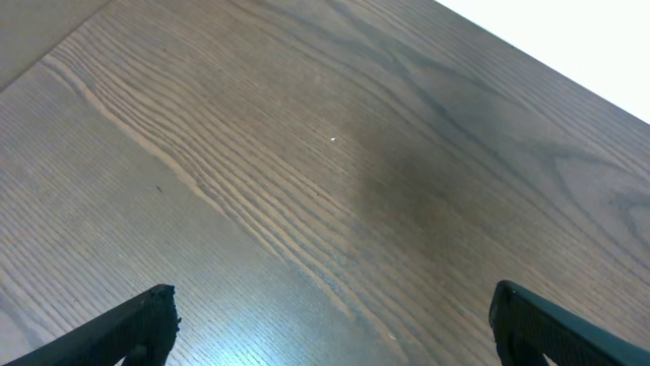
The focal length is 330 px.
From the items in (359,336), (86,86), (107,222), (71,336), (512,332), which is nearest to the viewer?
(71,336)

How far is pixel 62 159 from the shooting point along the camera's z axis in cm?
34.3

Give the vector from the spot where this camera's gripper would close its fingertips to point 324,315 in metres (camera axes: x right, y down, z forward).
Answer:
(-0.001, 0.087, 0.207)

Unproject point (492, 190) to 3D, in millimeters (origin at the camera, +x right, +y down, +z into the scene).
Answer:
(168, 7, 335)

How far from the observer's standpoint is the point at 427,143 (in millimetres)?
349

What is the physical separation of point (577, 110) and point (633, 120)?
0.196 feet

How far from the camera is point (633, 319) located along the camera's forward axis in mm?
302

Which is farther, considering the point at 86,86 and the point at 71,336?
the point at 86,86

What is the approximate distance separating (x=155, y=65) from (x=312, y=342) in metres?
0.341

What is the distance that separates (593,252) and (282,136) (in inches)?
12.99

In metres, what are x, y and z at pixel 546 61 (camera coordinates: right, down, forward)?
(0.253, -0.141, 0.376)

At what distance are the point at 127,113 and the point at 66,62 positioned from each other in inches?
4.11

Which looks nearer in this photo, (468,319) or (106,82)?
(468,319)

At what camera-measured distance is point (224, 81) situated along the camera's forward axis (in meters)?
0.368

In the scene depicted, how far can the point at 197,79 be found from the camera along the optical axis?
0.369 meters

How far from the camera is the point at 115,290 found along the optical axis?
30.8 cm

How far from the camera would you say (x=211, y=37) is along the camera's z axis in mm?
385

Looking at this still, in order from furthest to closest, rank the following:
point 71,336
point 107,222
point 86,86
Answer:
1. point 86,86
2. point 107,222
3. point 71,336

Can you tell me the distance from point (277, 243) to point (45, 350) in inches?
10.27

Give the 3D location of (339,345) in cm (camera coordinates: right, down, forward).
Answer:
(1.1, 14.5, 29.5)

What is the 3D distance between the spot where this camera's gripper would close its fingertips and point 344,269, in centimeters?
22.4

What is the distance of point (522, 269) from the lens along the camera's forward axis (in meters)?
0.314

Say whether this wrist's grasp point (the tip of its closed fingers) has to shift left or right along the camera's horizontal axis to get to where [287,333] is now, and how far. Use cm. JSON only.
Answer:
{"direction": "left", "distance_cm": 3.5}

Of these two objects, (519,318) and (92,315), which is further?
(92,315)

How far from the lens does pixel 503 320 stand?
0.091 metres

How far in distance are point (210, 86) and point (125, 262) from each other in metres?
0.202

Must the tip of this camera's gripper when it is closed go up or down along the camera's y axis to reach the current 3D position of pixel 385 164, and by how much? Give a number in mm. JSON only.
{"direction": "up", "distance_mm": 54}
